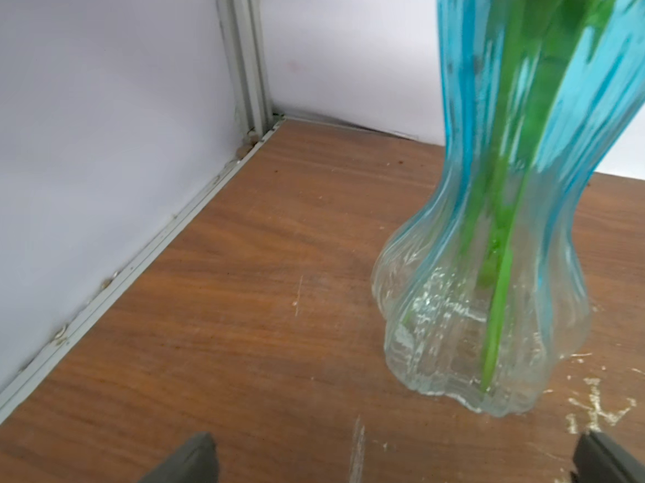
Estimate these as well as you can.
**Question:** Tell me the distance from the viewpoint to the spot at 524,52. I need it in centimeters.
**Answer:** 9.4 cm

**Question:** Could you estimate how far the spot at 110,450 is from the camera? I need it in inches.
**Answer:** 8.0 in

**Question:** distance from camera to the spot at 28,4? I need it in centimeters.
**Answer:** 25.6 cm

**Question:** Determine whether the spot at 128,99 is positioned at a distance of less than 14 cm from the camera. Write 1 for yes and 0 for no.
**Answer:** 0

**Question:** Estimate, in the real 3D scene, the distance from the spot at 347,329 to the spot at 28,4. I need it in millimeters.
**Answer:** 263 mm

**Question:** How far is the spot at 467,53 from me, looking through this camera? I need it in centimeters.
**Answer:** 10.7 cm

